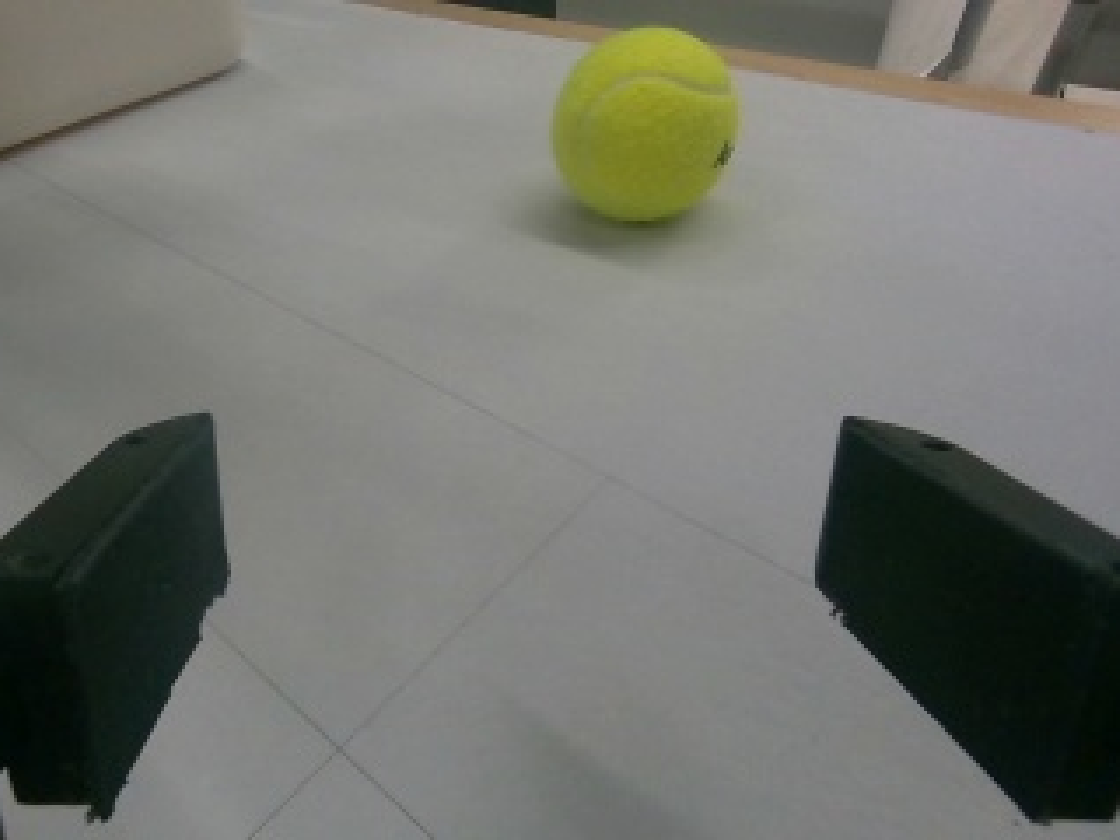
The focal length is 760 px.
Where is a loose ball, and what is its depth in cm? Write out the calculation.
Pixel: (645, 120)
Opposite edges: (564, 84), (723, 164)
Apparent size = sqrt((723 - 564)^2 + (164 - 84)^2) = 178 px
Physical size: about 6.2 cm
Distance from the camera = focal length * physical size / apparent size = 760 * 6.2 / 178 = 26.5 cm
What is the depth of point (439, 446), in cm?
20.8
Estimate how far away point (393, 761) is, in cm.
14.4
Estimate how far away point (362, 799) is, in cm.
13.9
